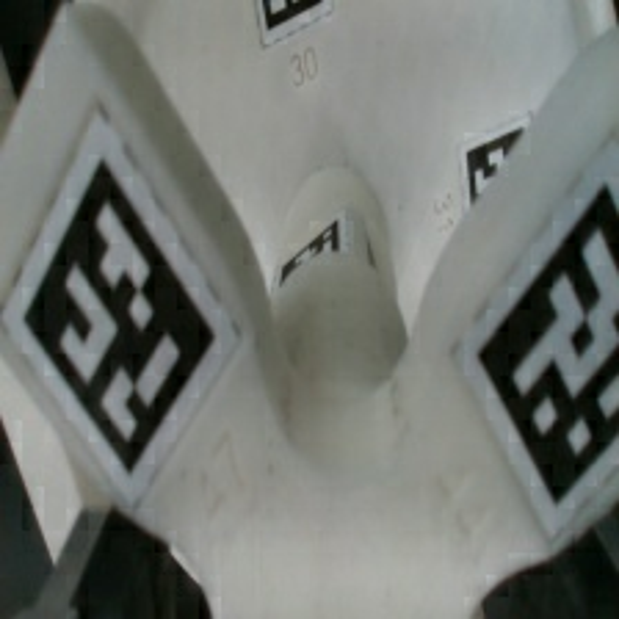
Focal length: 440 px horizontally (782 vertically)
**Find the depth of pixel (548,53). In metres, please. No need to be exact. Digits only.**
0.15

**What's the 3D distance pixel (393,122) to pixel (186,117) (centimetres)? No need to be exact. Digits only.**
8

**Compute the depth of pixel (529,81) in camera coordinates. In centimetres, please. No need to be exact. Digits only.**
16

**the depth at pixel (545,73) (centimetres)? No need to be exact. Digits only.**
15

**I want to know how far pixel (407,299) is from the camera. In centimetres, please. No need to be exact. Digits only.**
18

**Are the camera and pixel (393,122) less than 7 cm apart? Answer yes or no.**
no

